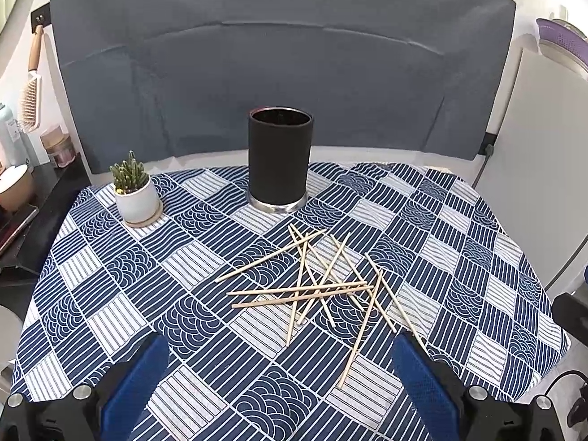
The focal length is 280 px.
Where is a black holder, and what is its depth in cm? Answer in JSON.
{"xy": [280, 157], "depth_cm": 41.5}
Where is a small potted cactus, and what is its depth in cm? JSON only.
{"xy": [134, 189], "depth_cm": 41.4}
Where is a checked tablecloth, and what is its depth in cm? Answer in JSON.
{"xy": [208, 395], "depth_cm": 27.8}
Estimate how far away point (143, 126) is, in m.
0.529
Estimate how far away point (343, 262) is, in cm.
41.9
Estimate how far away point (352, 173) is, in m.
0.591
